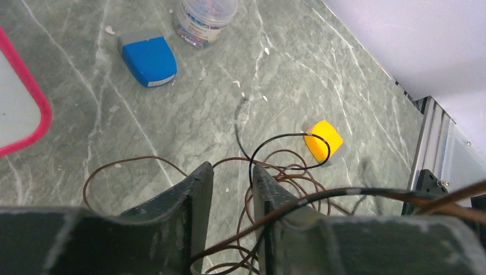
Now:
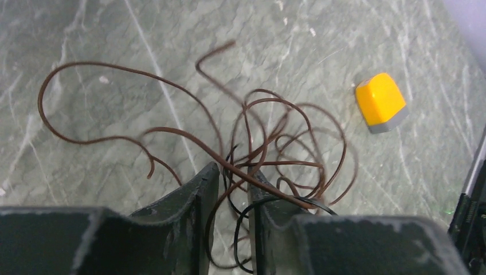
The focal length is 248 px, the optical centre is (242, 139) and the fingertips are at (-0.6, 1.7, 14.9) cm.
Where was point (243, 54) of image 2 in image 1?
[214, 126]
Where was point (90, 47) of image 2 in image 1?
[107, 144]
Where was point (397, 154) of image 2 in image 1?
[345, 179]
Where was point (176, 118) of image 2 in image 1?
[170, 183]
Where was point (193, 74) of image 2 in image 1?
[180, 148]
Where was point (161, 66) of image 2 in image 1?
[156, 148]
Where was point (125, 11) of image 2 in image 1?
[127, 114]
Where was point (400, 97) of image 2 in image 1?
[339, 137]
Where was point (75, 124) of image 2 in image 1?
[102, 200]
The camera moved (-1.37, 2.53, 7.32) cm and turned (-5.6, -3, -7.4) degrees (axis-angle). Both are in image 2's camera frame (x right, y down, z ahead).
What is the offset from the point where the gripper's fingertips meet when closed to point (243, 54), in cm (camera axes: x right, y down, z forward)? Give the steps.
Match in image 1: (214, 126)
Lens distortion: small
With the camera's turn undone = (214, 126) rotated by (5.6, 3, 7.4) degrees = (230, 99)
Parallax in y = 99 - 54 = 45 px
Pixels from centre = 99 - 139 = -40 px
Depth = (focal length × move down - pixels from centre × move ahead) / parallax = (248 × 2.53 - (-40) × 7.32) / 45 = (627.44 - (-292.8)) / 45 = 920.24 / 45 = 20.4 cm
Right of the camera = (x - centre x) × depth / focal length = (243 - 242) × 20.4 / 248 = 0.1 cm
Down from the camera = (y - centre y) × depth / focal length = (54 - 139) × 20.4 / 248 = -7.0 cm
Offset = (right, down, depth) - fingertips = (0.1, -7.0, 20.4) - (-0.6, 1.7, 14.9) = (0.7, -8.7, 5.5) cm
Between the fingers? no
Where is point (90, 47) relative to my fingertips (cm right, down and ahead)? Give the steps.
Match in image 1: (107, 144)
Lens distortion: small
With the camera's turn undone = (107, 144) rotated by (5.6, 3, 7.4) degrees = (125, 104)
Parallax in y = 104 - 47 = 57 px
Pixels from centre = 104 - 139 = -35 px
Depth = (focal length × move down - pixels from centre × move ahead) / parallax = (248 × 2.53 - (-35) × 7.32) / 57 = (627.44 - (-256.2)) / 57 = 883.64 / 57 = 15.5 cm
Right of the camera = (x - centre x) × depth / focal length = (90 - 242) × 15.5 / 248 = -9.5 cm
Down from the camera = (y - centre y) × depth / focal length = (47 - 139) × 15.5 / 248 = -5.8 cm
Offset = (right, down, depth) - fingertips = (-9.5, -5.8, 15.5) - (-0.6, 1.7, 14.9) = (-8.9, -7.5, 0.6) cm
Between the fingers? no
